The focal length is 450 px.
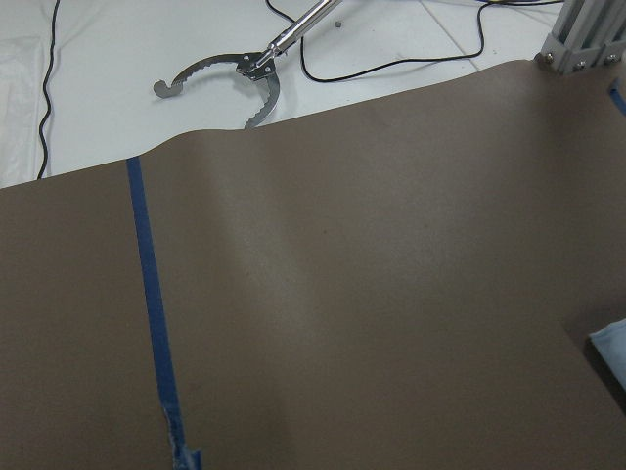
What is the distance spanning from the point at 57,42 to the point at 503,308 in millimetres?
661

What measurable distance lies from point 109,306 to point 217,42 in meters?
0.452

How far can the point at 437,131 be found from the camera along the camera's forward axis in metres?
0.368

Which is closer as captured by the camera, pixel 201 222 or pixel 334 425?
pixel 334 425

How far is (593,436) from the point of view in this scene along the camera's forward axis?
0.242 m

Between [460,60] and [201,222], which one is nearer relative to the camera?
[201,222]

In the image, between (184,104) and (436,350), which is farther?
(184,104)

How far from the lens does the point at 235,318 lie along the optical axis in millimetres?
283

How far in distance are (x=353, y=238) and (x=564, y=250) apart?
0.142 m

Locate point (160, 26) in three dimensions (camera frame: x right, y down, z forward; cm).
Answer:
(-21.5, -29.7, 64.1)

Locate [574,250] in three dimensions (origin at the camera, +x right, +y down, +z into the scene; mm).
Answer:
(175, 8, 305)

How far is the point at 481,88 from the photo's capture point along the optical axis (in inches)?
15.51

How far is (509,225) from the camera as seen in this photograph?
317mm

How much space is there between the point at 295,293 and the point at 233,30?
0.481 m

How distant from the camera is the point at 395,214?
1.064ft

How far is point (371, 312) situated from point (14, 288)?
0.764ft

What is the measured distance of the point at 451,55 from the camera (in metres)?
0.591

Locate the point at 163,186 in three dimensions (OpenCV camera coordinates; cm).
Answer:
(-11.2, -3.8, 34.1)

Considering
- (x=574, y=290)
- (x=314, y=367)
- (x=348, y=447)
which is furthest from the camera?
(x=574, y=290)

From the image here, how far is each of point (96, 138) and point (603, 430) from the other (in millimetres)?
538

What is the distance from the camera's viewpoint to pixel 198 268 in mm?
303

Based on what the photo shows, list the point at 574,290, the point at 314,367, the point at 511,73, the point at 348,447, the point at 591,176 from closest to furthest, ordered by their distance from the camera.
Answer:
the point at 348,447 < the point at 314,367 < the point at 574,290 < the point at 591,176 < the point at 511,73

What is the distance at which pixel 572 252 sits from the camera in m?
0.305
